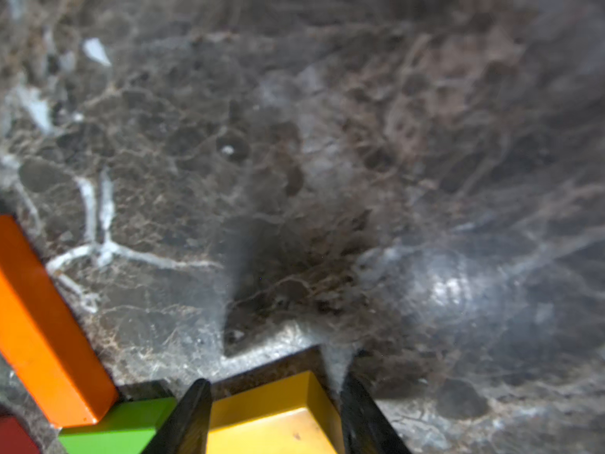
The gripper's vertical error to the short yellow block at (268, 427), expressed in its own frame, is 0.7 cm down.
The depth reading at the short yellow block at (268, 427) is 9.0 cm.
